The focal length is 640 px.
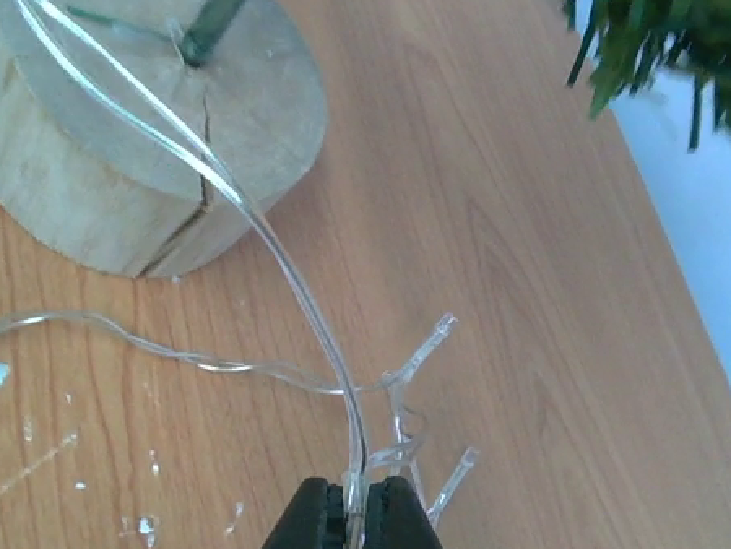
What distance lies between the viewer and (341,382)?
0.218 metres

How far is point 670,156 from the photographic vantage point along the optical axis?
46.5 cm

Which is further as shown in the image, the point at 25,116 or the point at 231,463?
the point at 231,463

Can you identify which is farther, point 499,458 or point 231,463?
point 499,458

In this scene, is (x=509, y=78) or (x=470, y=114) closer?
(x=470, y=114)

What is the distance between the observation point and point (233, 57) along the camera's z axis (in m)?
0.183

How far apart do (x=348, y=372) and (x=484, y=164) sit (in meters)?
0.163

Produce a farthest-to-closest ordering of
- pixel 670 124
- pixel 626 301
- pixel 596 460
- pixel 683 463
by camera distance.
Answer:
pixel 670 124 > pixel 626 301 > pixel 683 463 > pixel 596 460

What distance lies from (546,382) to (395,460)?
0.343 ft

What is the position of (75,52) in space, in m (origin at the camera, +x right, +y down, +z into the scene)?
(-0.070, -0.054, 0.152)

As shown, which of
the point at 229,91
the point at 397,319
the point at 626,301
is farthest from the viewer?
the point at 626,301

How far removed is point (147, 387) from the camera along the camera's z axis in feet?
0.597

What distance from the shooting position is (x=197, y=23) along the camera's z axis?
16.4 cm

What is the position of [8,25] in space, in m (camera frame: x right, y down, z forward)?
(-0.083, -0.058, 0.145)

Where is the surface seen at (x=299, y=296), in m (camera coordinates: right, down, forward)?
(-0.023, 0.008, 0.221)

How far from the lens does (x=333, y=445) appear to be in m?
0.213

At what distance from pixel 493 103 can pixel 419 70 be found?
56mm

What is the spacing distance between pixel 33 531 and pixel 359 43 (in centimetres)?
25.0

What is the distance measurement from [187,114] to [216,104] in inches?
0.40

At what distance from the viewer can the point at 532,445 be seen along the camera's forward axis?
0.896 ft

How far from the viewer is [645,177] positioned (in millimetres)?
479

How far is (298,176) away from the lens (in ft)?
0.596

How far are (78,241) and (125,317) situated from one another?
1.05 inches
